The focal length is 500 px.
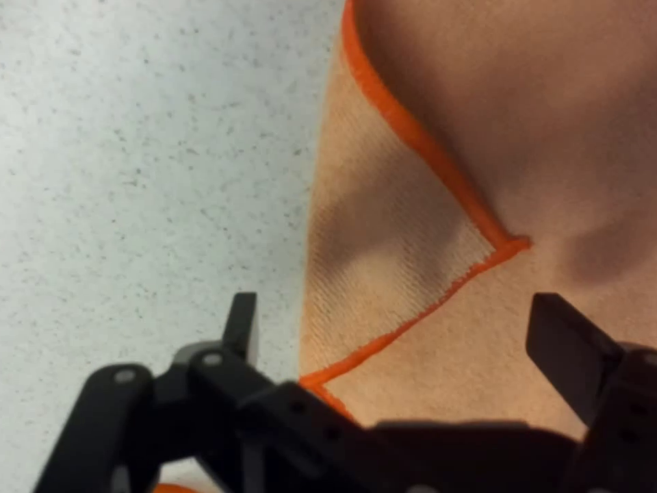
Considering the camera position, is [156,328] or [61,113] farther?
[156,328]

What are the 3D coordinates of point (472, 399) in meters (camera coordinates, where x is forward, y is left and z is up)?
(0.238, -0.066, -0.071)

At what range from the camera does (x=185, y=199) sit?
0.593 feet

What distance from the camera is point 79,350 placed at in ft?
0.755

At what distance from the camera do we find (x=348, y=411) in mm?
245

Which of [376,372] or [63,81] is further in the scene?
[376,372]

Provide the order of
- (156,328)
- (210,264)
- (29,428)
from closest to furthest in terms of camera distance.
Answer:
1. (210,264)
2. (156,328)
3. (29,428)

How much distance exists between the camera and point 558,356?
146 millimetres

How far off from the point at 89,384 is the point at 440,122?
4.86 inches

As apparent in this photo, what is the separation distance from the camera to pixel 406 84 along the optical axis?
0.504ft

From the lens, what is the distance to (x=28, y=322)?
220 mm

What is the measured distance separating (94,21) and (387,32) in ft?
0.285

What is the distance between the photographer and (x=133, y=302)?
0.694ft

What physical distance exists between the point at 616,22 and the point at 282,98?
3.74 inches

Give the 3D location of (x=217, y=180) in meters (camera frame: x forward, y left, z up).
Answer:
(0.176, 0.040, 0.023)

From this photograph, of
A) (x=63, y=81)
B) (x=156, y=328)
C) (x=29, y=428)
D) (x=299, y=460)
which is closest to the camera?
(x=299, y=460)

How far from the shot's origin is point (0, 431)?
272mm

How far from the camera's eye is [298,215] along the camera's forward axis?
7.22 inches

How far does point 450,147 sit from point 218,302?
0.111 meters

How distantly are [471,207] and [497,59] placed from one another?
4.9 centimetres

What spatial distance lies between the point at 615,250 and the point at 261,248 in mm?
128

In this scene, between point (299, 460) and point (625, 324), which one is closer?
point (299, 460)

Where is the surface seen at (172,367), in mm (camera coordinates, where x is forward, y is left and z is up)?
(120, 38, -29)
